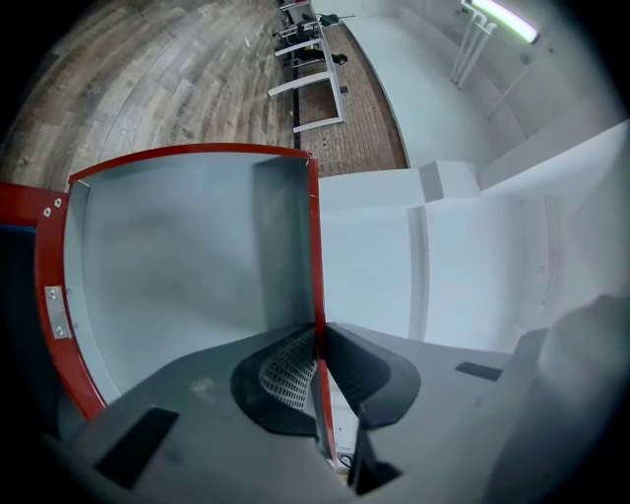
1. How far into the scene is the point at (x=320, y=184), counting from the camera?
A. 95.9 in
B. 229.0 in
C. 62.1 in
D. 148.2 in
C
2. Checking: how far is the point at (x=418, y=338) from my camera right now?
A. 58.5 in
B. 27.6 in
A
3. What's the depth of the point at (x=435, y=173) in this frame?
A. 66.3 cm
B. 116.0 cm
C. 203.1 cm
B
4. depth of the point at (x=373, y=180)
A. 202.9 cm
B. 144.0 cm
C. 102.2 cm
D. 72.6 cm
B
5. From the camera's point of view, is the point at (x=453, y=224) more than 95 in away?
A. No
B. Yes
A
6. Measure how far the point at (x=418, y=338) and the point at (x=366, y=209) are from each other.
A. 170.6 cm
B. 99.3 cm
A
